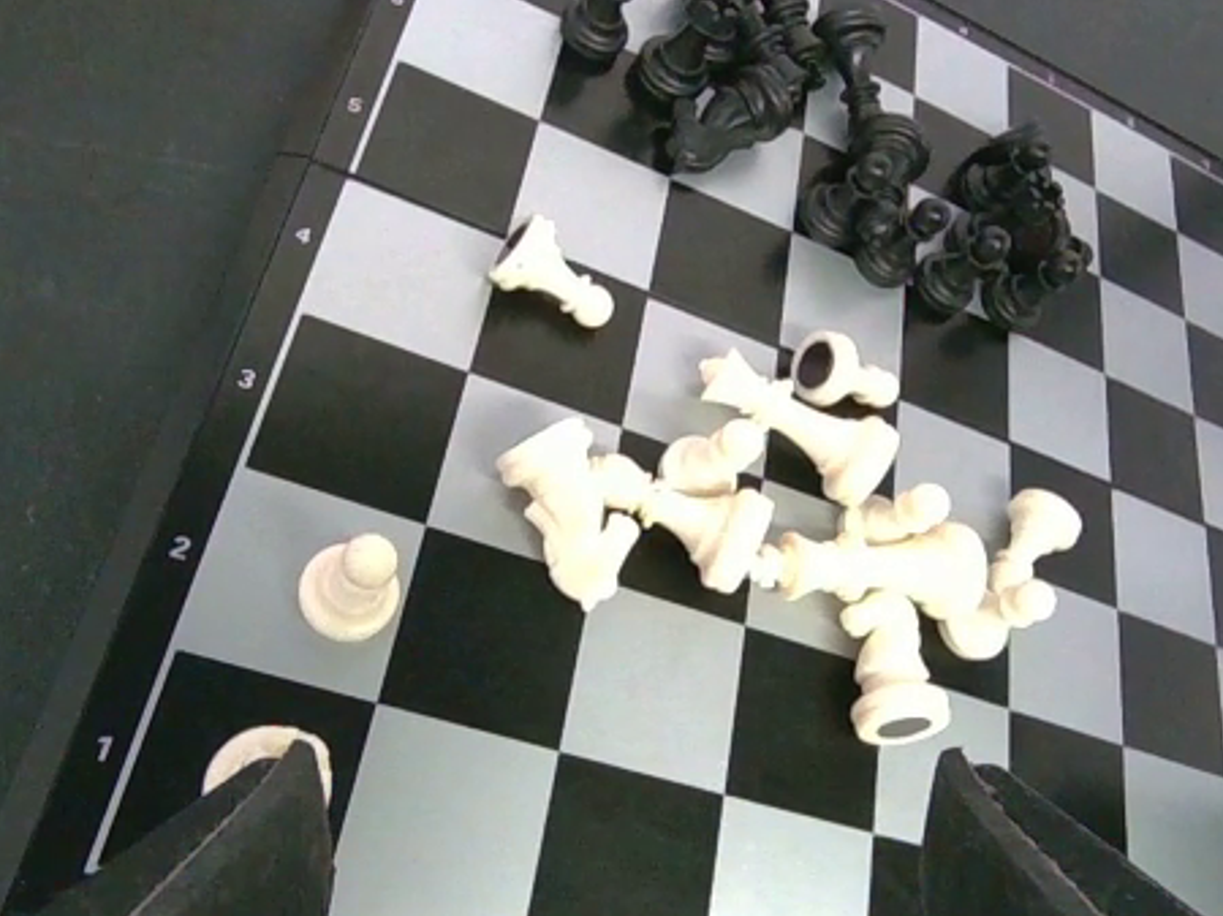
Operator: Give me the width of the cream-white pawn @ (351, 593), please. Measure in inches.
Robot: about 0.6in
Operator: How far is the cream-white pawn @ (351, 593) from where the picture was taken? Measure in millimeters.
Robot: about 166mm
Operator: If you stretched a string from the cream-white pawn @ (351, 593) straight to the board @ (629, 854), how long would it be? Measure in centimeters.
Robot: about 6.3cm
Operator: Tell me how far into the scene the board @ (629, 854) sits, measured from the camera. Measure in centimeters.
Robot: about 17.6cm
